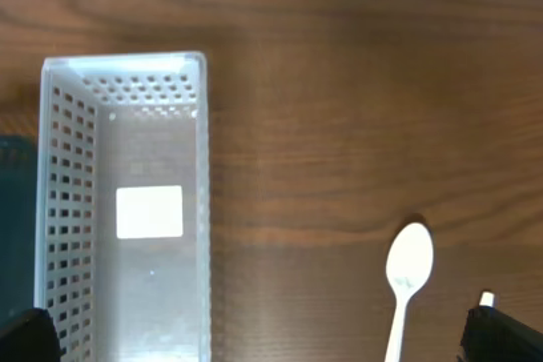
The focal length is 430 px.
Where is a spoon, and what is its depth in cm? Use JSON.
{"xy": [410, 252], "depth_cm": 37.9}
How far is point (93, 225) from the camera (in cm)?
38.9
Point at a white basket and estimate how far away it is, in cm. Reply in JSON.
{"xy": [120, 288], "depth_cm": 39.0}
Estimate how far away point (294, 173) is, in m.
0.396
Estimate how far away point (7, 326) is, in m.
0.080
